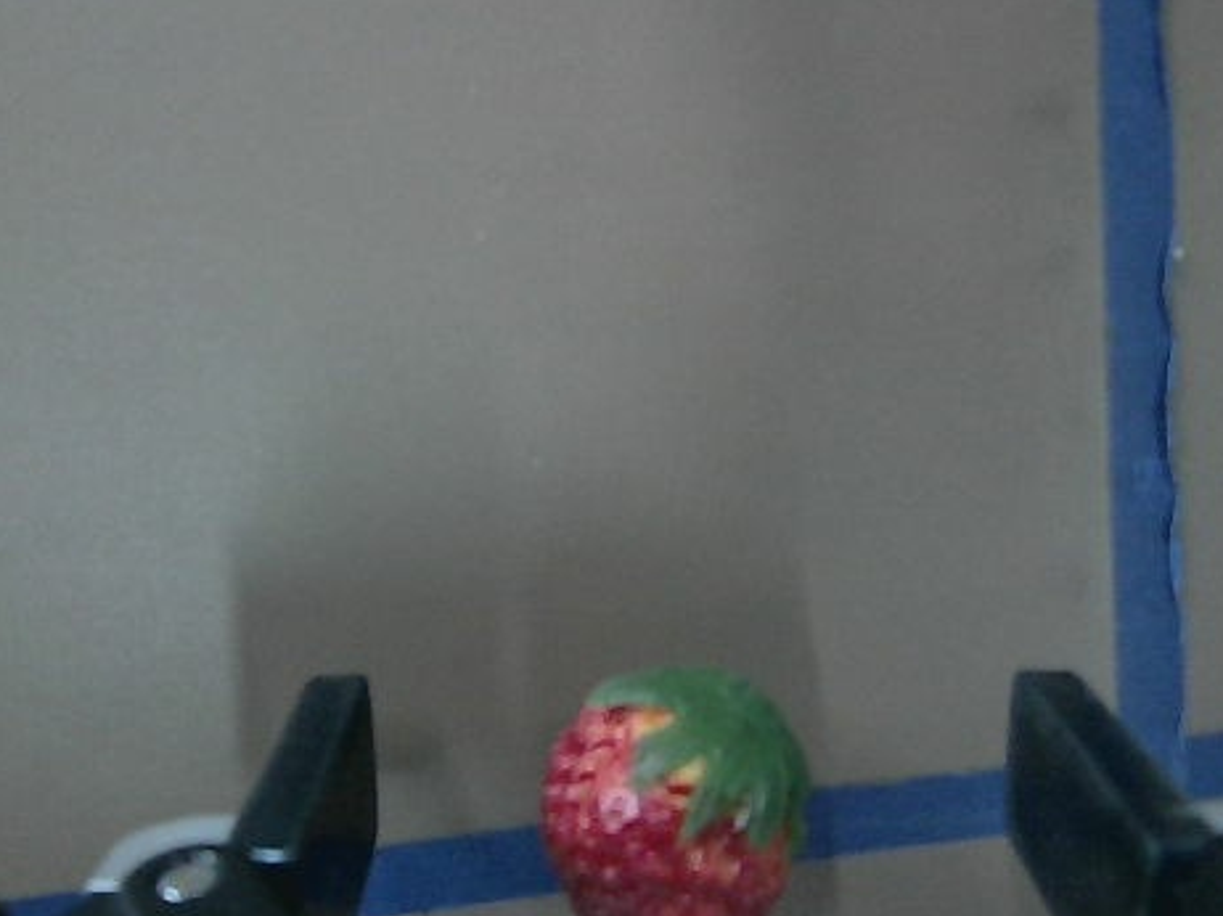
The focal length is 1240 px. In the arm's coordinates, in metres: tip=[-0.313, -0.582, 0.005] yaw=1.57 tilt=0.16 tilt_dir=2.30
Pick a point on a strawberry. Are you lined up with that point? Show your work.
Strawberry: pixel (676, 782)
Going straight down, the gripper lands at: (690, 728)
Error right in the picture ≈ -0.005 m
Error up in the picture ≈ 0.001 m
Picture right, in the arm's axes = (cos(yaw), sin(yaw)) = (cos(1.57), sin(1.57)) = (0.001, 1.000)
Picture up, in the arm's axes = (-sin(yaw), cos(yaw)) = (-1.000, 0.001)
Move = error right · picture right + error up · picture up = -0.005 · (0.001, 1.000) + 0.001 · (-1.000, 0.001) = (-0.001, -0.005) m
New position = tip + move = (-0.313, -0.582) + (-0.001, -0.005) = (-0.314, -0.587) m
Length of the move = √((-0.001)² + (-0.005)²) = 0.005 m
Lined up (within 0.02 m)? 0.005 < 0.02, so yes
